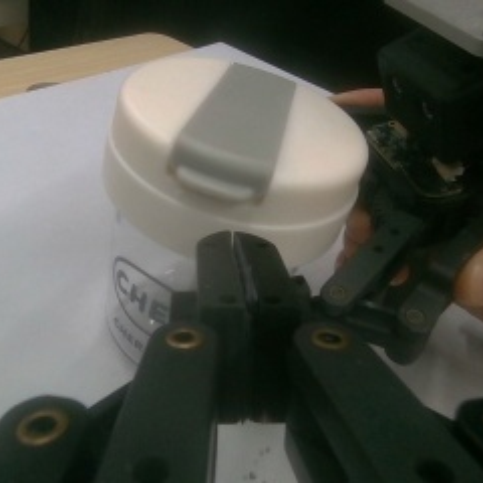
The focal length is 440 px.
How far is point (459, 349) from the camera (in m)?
0.243
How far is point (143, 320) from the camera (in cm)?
15.8
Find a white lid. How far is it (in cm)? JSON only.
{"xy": [236, 151], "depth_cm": 11.0}
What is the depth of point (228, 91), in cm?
13.9
